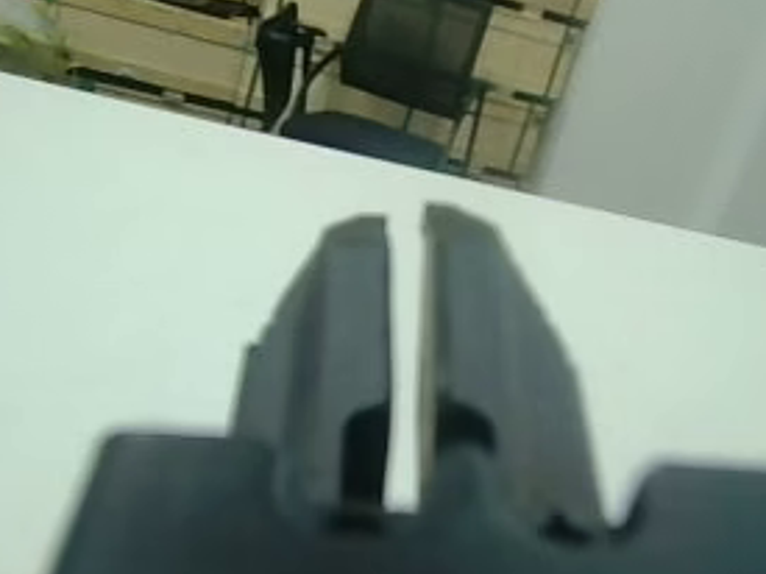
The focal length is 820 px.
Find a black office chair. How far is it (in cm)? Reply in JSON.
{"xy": [402, 65], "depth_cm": 232.8}
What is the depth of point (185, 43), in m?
2.382
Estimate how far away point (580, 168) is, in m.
2.683
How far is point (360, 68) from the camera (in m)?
2.346
